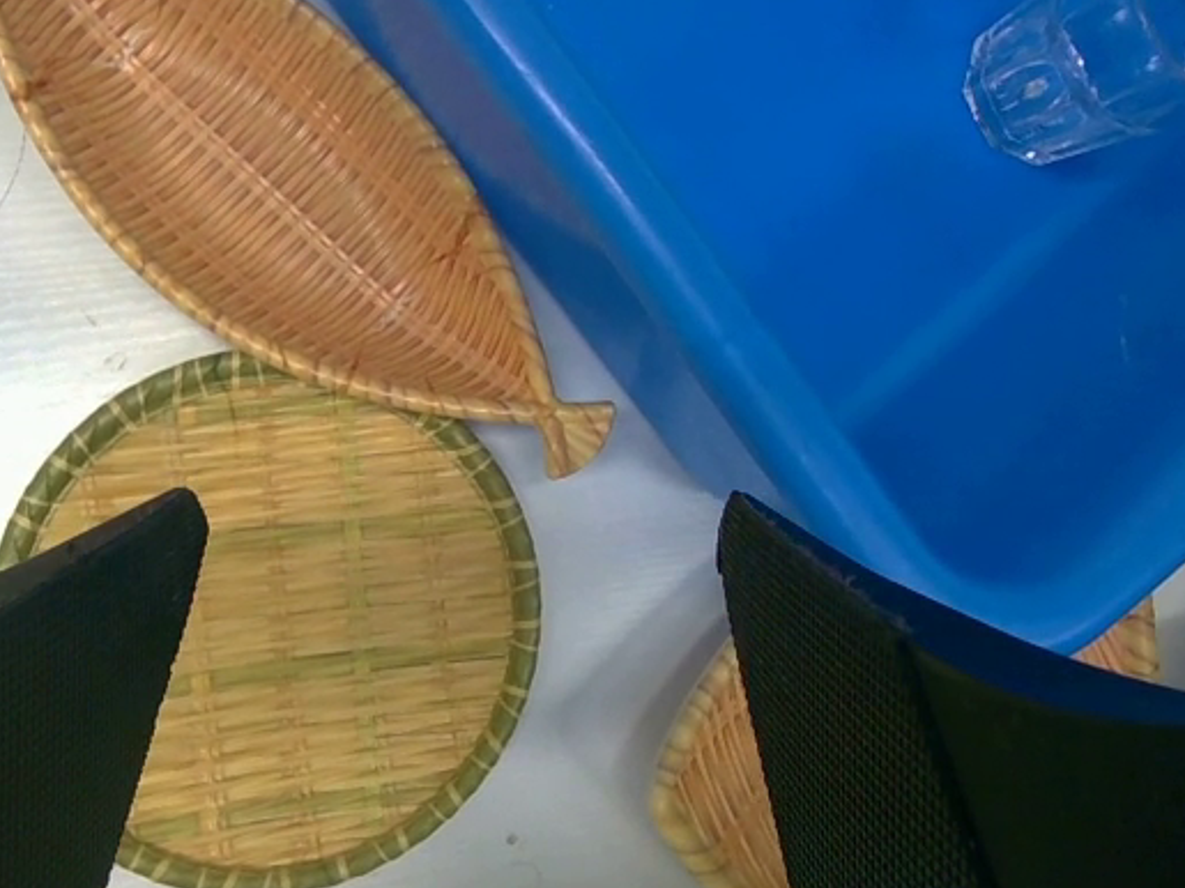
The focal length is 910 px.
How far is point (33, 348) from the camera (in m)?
0.30
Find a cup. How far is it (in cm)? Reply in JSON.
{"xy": [1080, 40], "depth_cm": 34.0}
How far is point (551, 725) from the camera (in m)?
0.33
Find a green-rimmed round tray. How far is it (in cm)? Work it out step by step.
Position in the image: (311, 631)
Endpoints: (185, 364), (392, 858)
Size in pixels = √((392 - 185)² + (858 - 364)²) = 536 px
Physical size ≈ 17.6 cm
Distance = focal length × physical size / size in pixels = 910 × 17.6 / 536 = 29.9 cm
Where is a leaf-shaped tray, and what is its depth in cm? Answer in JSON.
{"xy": [251, 169], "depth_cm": 31.9}
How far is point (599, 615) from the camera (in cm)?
33.9
